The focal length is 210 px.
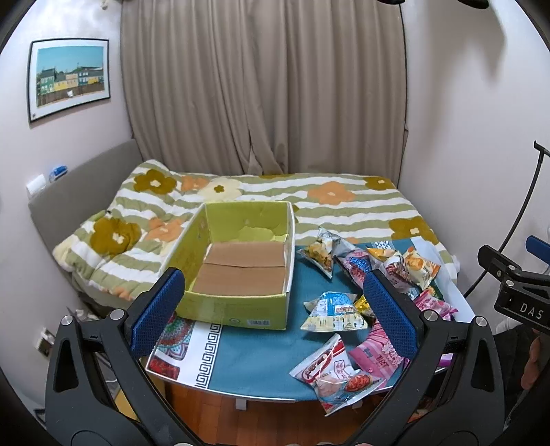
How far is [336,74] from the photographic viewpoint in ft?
3.89

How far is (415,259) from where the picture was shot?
1.478 ft

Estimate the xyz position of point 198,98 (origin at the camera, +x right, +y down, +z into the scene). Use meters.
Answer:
(-0.562, -0.853, 1.334)

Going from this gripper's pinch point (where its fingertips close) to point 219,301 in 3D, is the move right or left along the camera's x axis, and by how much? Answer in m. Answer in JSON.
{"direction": "left", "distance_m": 0.097}

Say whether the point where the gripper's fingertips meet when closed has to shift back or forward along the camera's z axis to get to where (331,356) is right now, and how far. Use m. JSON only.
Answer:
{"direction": "forward", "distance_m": 0.135}

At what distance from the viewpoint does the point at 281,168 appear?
1.58 meters

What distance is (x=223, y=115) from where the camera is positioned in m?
1.35

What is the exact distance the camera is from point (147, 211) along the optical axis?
108.9 cm

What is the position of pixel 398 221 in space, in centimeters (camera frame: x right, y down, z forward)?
(66.5, 4.4, 100.5)

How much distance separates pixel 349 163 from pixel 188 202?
1.22 metres

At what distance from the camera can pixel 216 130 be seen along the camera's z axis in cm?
148.3

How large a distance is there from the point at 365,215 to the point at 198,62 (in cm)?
150.4

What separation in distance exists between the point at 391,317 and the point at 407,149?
1.69 meters

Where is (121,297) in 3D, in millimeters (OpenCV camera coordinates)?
(-659, 365, 685)

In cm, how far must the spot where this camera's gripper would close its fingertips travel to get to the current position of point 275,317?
28.7

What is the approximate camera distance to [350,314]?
337 mm

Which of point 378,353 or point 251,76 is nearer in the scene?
point 378,353

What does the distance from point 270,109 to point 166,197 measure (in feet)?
3.02

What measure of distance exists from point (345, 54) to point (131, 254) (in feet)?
5.85

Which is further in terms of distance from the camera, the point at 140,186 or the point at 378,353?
the point at 140,186

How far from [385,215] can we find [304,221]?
45.6 centimetres

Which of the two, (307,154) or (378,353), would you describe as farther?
(307,154)

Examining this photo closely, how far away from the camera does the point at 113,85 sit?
110.9cm

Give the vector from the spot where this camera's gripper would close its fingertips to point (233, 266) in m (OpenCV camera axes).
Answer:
(-0.112, 0.110, 0.424)

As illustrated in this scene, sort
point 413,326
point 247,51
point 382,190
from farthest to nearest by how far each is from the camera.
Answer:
1. point 382,190
2. point 247,51
3. point 413,326

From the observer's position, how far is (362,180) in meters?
1.46

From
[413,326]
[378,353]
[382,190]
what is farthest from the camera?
[382,190]
